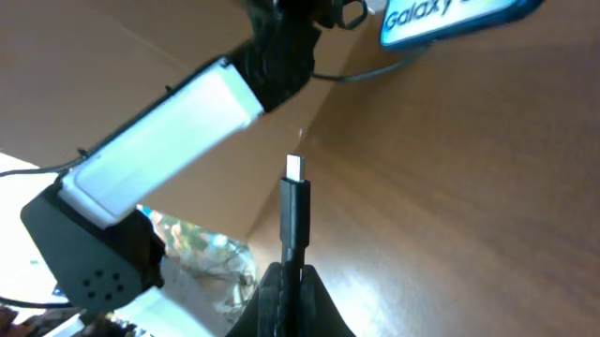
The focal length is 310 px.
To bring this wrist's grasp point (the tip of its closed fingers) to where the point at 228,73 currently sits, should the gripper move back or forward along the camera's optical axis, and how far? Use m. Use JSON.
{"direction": "forward", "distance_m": 0.161}

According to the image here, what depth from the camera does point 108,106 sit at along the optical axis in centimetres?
74.0

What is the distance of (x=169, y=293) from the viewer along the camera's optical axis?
12.91 inches

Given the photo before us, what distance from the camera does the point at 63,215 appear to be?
0.825ft

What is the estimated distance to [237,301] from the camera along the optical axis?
2.660 meters

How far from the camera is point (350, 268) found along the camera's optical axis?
1.767 ft

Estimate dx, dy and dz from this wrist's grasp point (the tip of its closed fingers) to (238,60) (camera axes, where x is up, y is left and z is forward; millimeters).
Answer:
(125, 49, 159)

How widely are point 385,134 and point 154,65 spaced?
0.579 meters

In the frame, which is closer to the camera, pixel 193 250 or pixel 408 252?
pixel 408 252

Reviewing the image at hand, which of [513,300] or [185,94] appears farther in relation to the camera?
[513,300]

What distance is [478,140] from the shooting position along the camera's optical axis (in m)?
0.435

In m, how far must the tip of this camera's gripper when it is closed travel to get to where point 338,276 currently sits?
0.491

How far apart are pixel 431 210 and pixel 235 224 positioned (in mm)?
658

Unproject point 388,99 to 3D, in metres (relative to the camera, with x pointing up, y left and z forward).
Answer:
(0.148, -0.198, 0.659)

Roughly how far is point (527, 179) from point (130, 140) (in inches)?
16.87

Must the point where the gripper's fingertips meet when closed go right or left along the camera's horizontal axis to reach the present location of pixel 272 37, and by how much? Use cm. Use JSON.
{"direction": "left", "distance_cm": 2.0}

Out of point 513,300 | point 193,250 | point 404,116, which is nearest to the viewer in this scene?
point 513,300

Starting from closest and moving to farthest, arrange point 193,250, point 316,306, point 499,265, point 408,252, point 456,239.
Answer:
point 316,306 < point 499,265 < point 456,239 < point 408,252 < point 193,250

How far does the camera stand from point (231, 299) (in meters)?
2.668

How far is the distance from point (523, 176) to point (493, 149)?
0.059 meters

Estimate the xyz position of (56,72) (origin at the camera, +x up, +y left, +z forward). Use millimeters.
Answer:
(218, 550, 688)

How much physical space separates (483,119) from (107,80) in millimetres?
794

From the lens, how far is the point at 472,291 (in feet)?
1.171

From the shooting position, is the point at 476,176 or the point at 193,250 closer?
the point at 476,176

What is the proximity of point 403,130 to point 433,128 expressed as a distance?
6.8 cm

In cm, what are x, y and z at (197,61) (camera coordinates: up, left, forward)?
(27.3, 25.6, 77.5)

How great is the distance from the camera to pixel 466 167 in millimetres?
433
